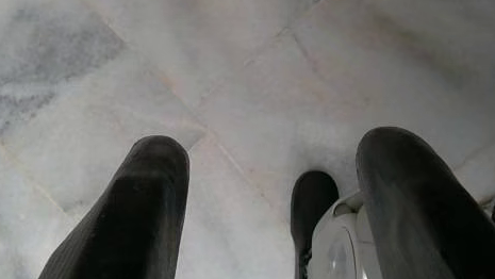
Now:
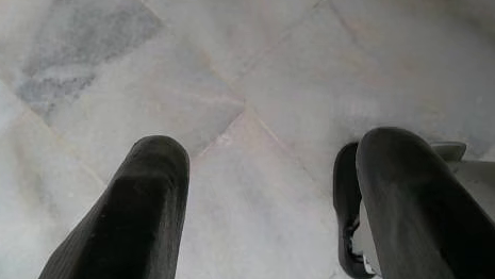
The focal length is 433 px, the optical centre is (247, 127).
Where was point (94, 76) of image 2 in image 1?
[52, 95]
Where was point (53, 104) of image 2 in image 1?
[8, 122]
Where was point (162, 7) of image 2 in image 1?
[126, 29]
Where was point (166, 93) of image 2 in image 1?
[126, 115]
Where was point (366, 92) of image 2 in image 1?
[325, 121]
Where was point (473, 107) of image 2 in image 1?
[426, 139]
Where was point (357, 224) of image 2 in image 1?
[312, 252]
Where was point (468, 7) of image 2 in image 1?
[424, 43]
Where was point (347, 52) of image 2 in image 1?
[308, 81]
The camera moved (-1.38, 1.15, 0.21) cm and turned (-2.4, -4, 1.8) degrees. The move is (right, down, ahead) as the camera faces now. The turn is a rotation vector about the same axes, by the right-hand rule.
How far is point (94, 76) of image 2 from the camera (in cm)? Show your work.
Same point in image 1: (52, 95)
Lens distortion: small
Corrected for the turn = (52, 95) rotated by (2.4, 4, -1.8) degrees = (86, 83)
Parallax in x = 86 - 94 = -8 px, too small to triangulate
Depth by eye ≈ 66.4 cm
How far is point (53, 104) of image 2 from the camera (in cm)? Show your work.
Same point in image 1: (8, 122)
Lens distortion: small
Corrected for the turn = (8, 122) rotated by (2.4, 4, -1.8) degrees = (46, 111)
Parallax in x = 46 - 53 = -7 px, too small to triangulate
Depth by eye ≈ 67.4 cm
